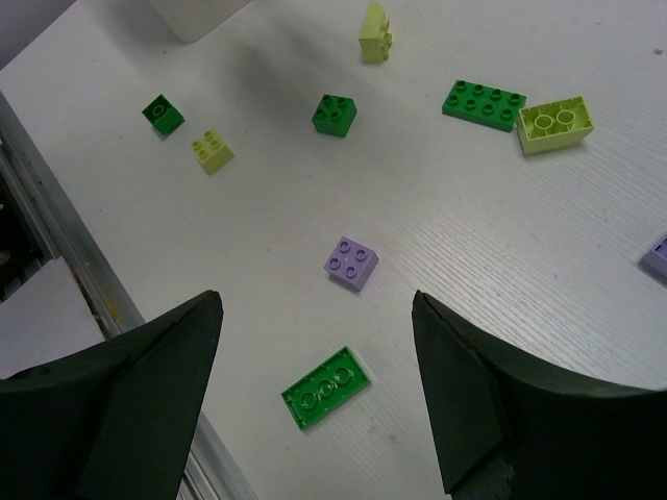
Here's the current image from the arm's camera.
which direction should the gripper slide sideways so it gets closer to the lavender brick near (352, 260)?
Right.
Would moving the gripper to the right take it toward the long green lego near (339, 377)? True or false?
True.
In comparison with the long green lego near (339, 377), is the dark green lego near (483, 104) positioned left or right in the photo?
Right.
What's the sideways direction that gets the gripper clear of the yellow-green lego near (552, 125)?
Left.
